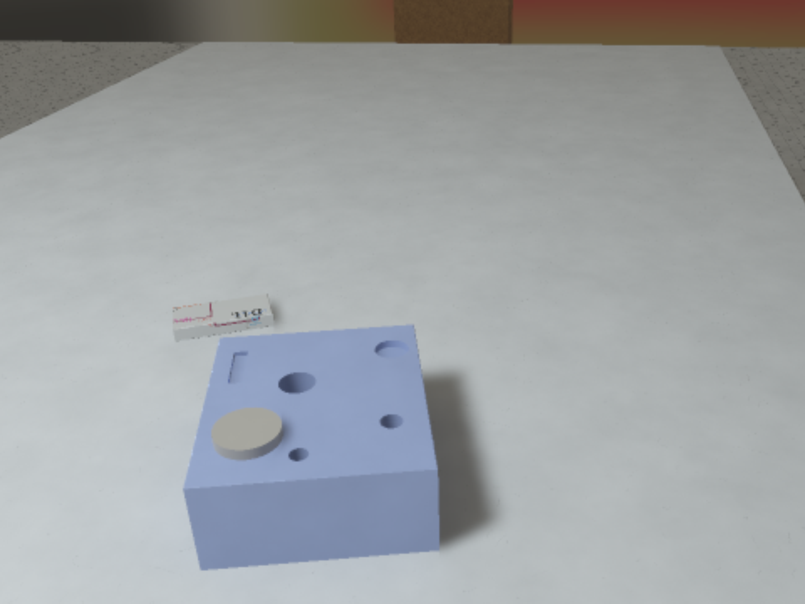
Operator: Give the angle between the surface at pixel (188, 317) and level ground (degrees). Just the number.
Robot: 1
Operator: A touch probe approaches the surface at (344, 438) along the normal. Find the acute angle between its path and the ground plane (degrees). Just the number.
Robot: 90
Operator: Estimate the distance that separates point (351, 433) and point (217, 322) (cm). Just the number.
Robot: 27.4
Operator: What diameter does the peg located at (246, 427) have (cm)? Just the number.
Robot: 4.2
